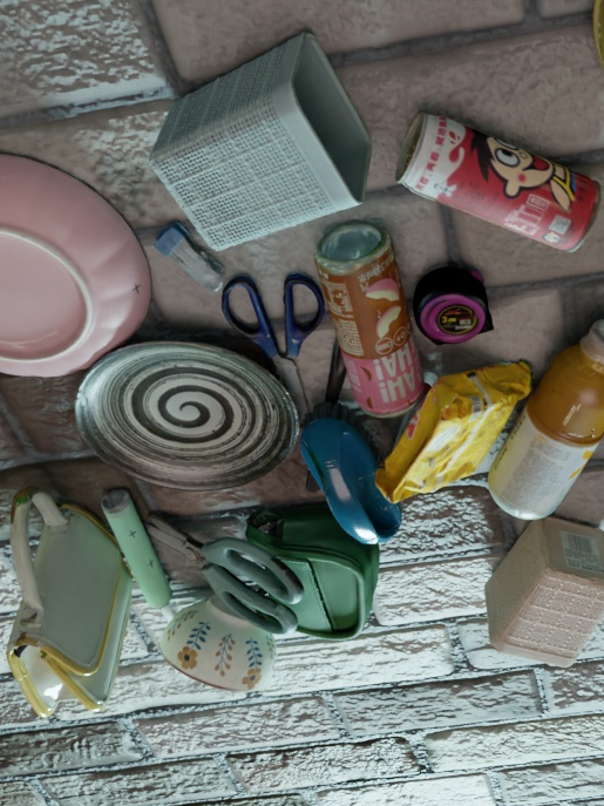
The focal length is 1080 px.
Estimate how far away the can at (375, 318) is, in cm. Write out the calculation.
Edges: (345, 222), (394, 417)
Real size across the line of sight: about 15.0 cm
Size in the image = sqrt((394 - 345)^2 + (417 - 222)^2) = 201 px
Distance = focal length * real size / size in the image = 1080 * 15.0 / 201 = 80.6 cm
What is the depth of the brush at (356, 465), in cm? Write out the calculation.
Edges: (315, 410), (386, 541)
Real size across the line of sight: about 12.4 cm
Size in the image = sqrt((386 - 315)^2 + (541 - 410)^2) = 149 px
Distance = focal length * real size / size in the image = 1080 * 12.4 / 149 = 89.9 cm
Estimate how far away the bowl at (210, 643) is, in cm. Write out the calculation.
Edges: (174, 615), (263, 677)
Real size across the line of sight: about 10.4 cm
Size in the image = sqrt((263 - 174)^2 + (677 - 615)^2) = 108 px
Distance = focal length * real size / size in the image = 1080 * 10.4 / 108 = 104.0 cm
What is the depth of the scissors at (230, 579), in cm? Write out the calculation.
Edges: (147, 527), (301, 601)
Real size across the line of sight: about 15.3 cm
Size in the image = sqrt((301 - 147)^2 + (601 - 527)^2) = 171 px
Distance = focal length * real size / size in the image = 1080 * 15.3 / 171 = 96.6 cm
